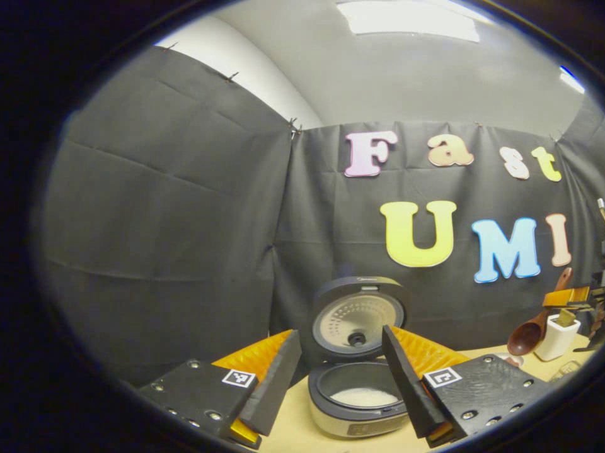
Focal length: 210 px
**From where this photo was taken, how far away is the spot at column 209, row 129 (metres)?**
Approximately 0.741 m.

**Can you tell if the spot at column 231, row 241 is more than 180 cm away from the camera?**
No

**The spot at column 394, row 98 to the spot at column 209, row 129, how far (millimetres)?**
They're about 2464 mm apart.

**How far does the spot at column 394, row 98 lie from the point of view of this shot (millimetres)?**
It's 1955 mm away.

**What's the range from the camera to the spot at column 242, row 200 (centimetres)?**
Roughly 91.4 cm.

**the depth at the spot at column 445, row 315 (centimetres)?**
Close to 58.3 cm.

